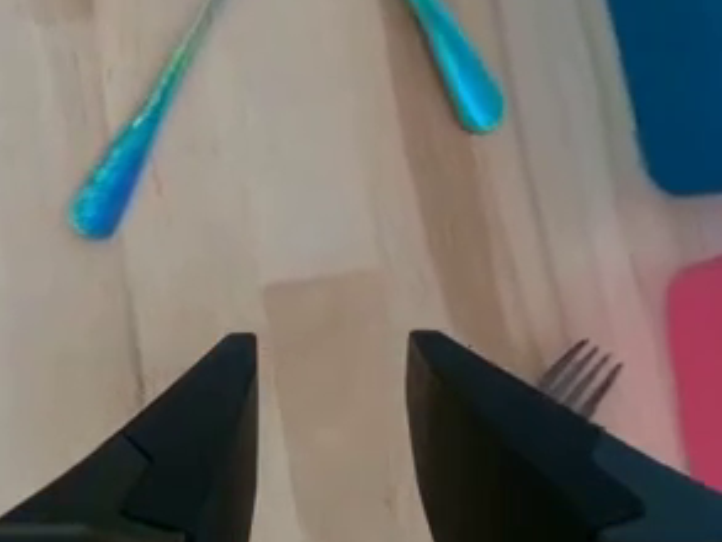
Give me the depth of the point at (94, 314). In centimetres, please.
26.6 centimetres

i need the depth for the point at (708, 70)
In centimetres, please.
29.6 centimetres

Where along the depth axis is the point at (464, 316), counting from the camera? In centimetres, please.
31.0 centimetres

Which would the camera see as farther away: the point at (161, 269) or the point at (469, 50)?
the point at (469, 50)

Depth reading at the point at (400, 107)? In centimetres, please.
31.0 centimetres

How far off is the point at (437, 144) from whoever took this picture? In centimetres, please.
31.4 centimetres

